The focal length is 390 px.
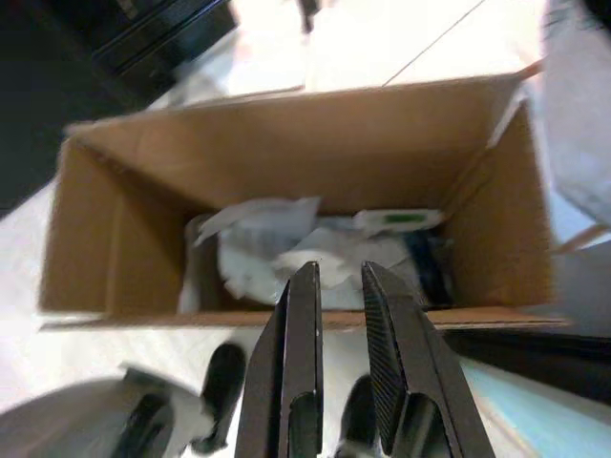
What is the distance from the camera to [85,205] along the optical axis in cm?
40.7

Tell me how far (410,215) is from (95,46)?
1.867ft

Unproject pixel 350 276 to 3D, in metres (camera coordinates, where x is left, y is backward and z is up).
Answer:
(-0.066, -0.576, -0.077)

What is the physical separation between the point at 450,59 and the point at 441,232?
0.41m

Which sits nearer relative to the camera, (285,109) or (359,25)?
(285,109)

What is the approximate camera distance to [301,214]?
58.9 centimetres

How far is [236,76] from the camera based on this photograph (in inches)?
33.97

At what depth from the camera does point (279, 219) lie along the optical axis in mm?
590

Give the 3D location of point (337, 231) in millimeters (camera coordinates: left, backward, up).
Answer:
(-50, -619, -12)

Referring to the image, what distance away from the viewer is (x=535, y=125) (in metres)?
0.33

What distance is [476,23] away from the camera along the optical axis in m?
0.82

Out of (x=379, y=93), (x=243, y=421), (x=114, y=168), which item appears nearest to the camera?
(x=243, y=421)

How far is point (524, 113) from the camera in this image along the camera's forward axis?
33.8 centimetres

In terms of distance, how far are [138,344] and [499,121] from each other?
70.3cm

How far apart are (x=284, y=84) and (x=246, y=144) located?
1.560 ft

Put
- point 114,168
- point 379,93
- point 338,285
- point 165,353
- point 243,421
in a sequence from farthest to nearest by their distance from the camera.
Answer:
1. point 165,353
2. point 338,285
3. point 114,168
4. point 379,93
5. point 243,421

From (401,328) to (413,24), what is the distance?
907 mm

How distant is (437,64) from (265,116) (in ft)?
1.91

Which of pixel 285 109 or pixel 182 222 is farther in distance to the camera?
pixel 182 222

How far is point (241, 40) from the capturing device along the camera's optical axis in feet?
2.91

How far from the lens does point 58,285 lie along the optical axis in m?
0.37

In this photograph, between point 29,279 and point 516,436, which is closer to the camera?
point 516,436

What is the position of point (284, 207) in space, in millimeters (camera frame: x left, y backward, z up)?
(31, -586, 25)
